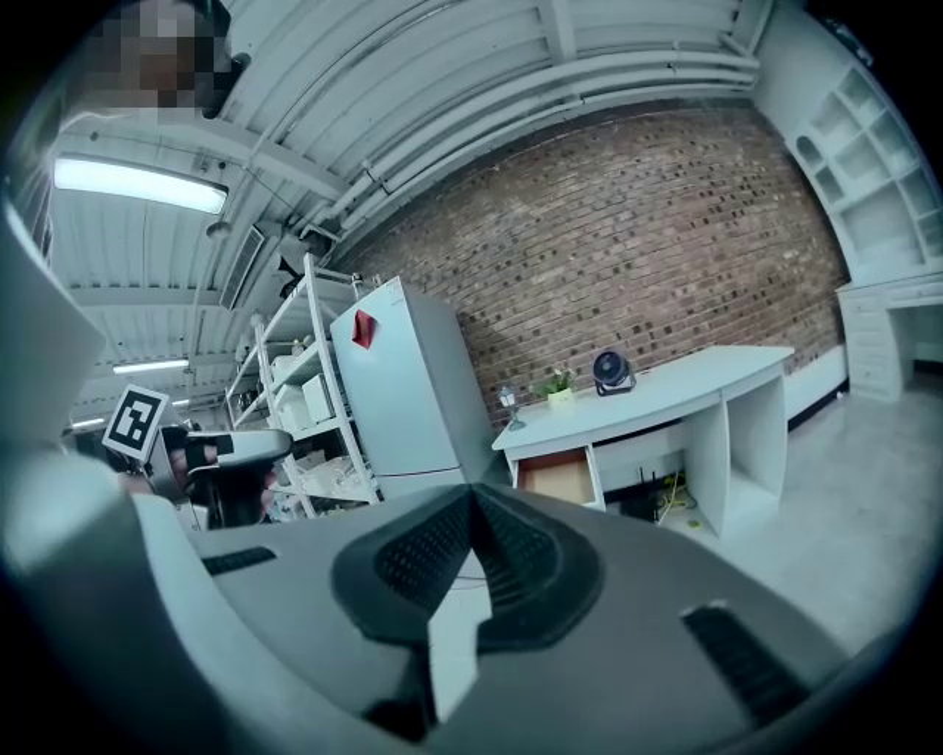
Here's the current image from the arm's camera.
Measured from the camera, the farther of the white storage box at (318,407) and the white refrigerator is the white storage box.
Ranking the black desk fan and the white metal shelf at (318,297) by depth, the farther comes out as the white metal shelf.
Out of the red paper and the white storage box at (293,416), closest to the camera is the red paper.
